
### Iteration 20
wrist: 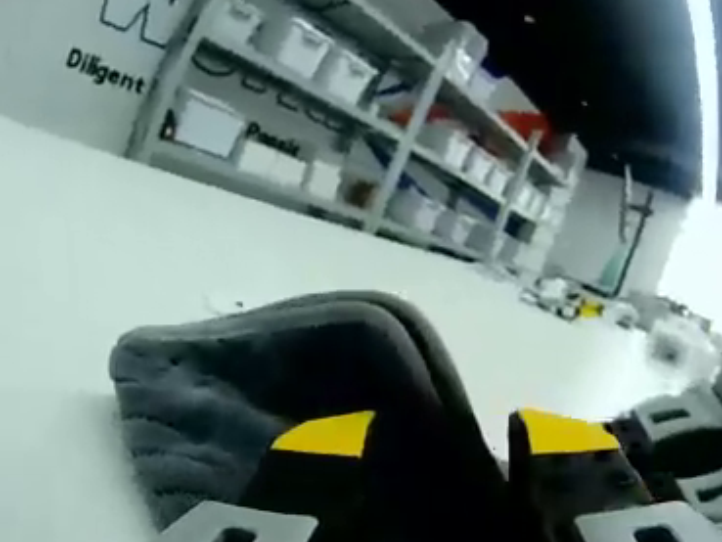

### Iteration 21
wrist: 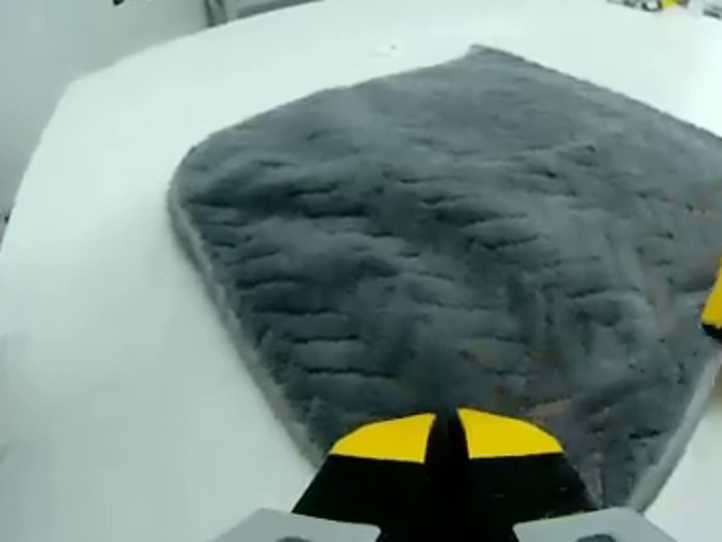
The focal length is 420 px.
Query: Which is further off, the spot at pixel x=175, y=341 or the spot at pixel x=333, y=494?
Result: the spot at pixel x=175, y=341
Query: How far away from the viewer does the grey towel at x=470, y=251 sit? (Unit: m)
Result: 0.18 m
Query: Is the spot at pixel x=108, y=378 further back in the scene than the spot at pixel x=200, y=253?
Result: no
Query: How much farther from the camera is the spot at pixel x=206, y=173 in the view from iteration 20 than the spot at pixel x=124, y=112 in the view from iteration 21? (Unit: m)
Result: 2.00 m
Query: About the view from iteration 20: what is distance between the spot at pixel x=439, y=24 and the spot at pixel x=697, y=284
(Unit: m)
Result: 4.58 m
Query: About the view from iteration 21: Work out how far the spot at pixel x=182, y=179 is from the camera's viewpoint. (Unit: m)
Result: 0.25 m
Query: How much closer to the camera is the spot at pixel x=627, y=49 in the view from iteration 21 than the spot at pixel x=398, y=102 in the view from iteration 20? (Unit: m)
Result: 2.66 m
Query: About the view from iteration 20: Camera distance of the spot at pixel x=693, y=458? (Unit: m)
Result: 0.13 m
